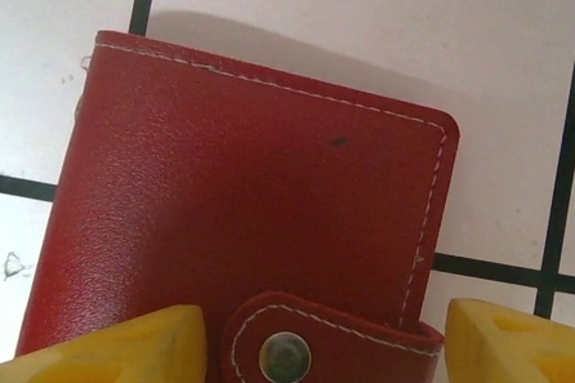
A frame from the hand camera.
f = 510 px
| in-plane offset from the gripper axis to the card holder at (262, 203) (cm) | left: 1.1, up: 2.1 |
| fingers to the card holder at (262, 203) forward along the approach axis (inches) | 0.4 |
